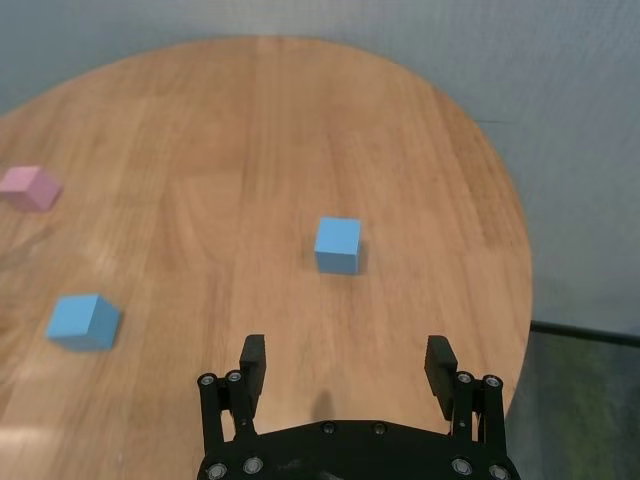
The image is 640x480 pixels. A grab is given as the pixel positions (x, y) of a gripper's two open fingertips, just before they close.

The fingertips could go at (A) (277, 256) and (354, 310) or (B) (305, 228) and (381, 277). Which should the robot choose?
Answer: B

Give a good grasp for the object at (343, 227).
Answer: [[306, 251], [374, 255]]

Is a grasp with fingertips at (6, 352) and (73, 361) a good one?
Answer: No

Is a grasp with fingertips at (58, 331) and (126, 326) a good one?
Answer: Yes

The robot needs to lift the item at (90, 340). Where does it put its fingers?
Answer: [[81, 364], [106, 295]]

